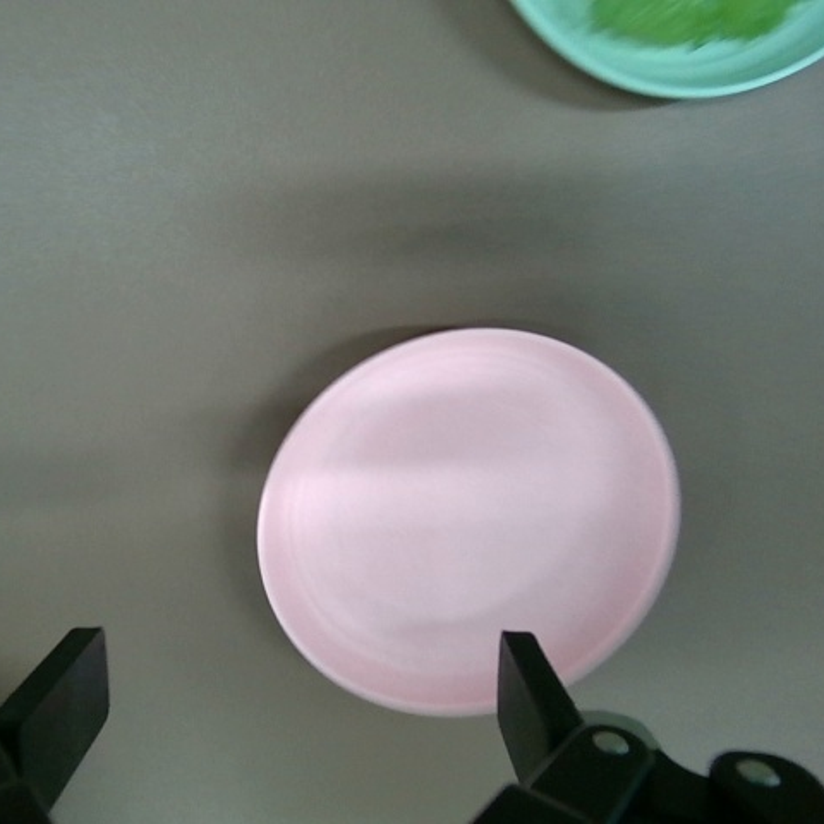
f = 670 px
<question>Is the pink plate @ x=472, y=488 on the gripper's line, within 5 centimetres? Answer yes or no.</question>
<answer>No</answer>
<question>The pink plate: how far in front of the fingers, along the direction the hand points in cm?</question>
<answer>About 16.9 centimetres</answer>
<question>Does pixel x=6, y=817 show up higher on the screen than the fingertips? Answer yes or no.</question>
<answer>No</answer>
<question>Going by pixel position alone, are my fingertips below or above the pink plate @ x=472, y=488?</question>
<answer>Below</answer>
